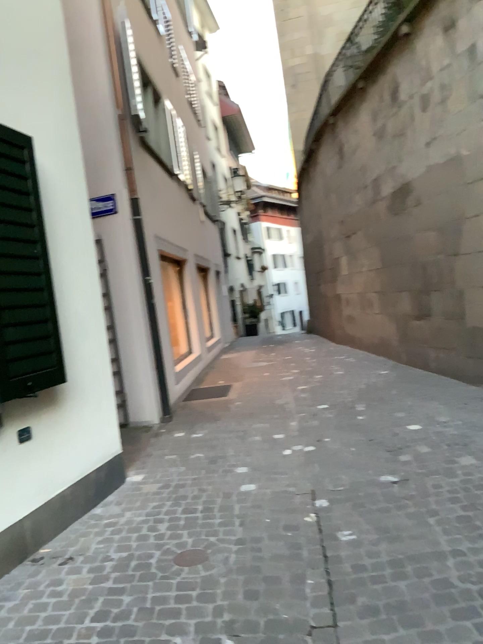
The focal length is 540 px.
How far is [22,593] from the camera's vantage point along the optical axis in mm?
2555

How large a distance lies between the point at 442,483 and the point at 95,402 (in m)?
2.38

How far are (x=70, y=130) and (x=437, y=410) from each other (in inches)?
150

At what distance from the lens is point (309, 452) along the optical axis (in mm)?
4266

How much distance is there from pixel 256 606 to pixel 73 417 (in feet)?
5.84

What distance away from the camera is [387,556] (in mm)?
2619

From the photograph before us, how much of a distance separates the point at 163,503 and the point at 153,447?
1264mm

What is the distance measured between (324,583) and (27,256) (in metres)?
2.32

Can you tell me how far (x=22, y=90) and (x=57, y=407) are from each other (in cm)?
201

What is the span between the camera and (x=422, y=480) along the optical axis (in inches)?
134

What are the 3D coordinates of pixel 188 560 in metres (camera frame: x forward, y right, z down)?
(2.76, -0.26, 1.26)

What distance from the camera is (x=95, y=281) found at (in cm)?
405

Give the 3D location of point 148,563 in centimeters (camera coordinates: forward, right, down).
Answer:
(276, -47, 127)

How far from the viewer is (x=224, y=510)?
132 inches

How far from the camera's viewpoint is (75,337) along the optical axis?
3.69 m

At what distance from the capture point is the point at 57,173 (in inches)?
145

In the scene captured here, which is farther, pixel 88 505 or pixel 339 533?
pixel 88 505

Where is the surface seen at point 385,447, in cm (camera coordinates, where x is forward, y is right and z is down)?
(410, 110, 101)

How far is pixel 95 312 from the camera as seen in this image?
158 inches
